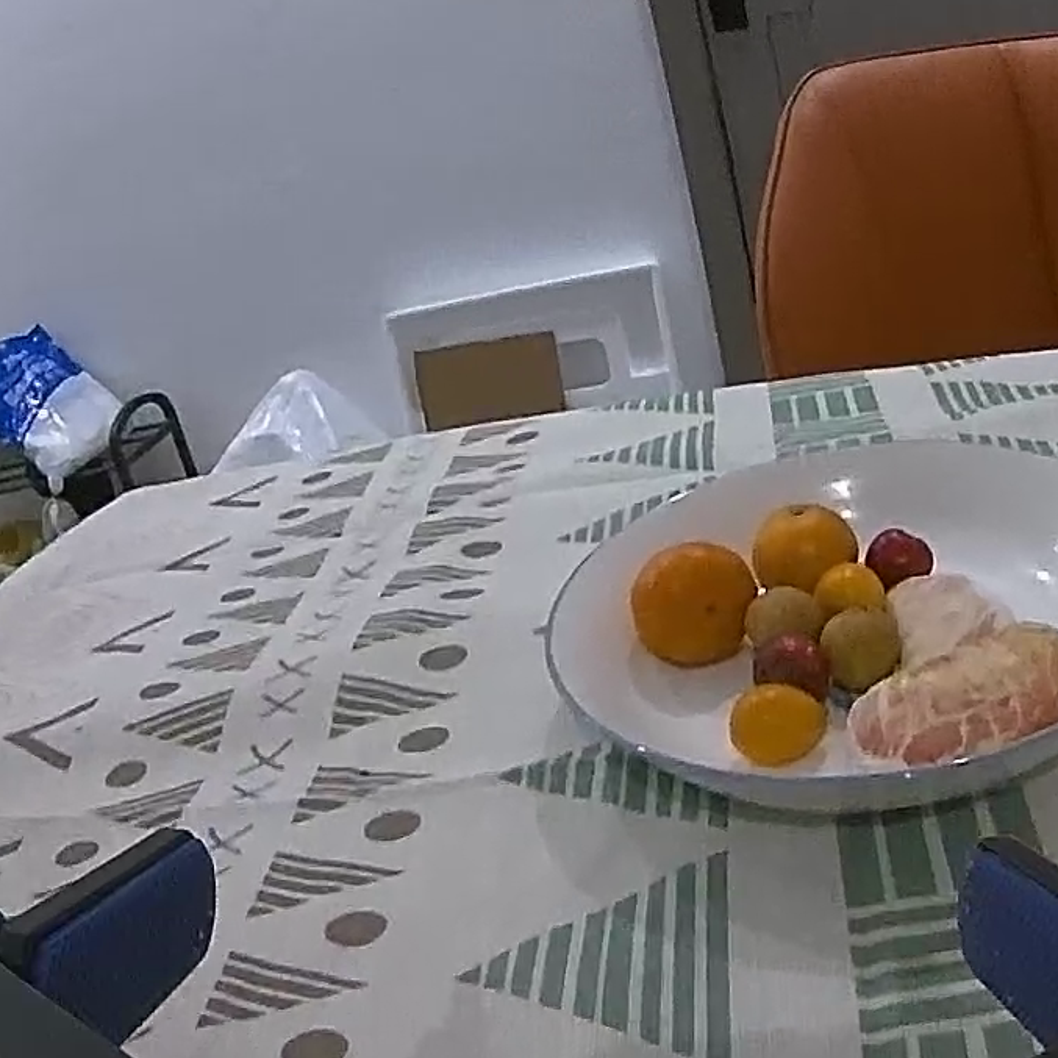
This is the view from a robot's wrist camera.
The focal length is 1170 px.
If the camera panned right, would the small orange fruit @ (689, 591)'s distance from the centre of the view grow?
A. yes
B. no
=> B.
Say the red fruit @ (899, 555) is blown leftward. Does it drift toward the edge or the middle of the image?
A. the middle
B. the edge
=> A.
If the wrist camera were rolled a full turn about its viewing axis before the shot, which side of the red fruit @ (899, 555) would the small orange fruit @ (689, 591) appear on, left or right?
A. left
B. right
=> A.
